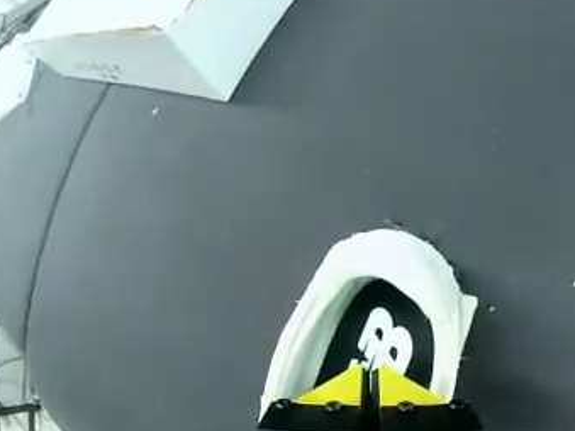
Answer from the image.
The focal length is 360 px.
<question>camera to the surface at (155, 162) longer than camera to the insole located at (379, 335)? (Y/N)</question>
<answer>Y.</answer>
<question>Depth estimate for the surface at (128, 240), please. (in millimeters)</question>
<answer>~314mm.</answer>
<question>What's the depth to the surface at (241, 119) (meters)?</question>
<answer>~0.296m.</answer>
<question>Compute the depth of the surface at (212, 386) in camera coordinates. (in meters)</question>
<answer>~0.249m.</answer>
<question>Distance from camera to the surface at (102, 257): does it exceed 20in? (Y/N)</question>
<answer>N.</answer>
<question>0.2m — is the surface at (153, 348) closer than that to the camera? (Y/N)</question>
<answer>N.</answer>
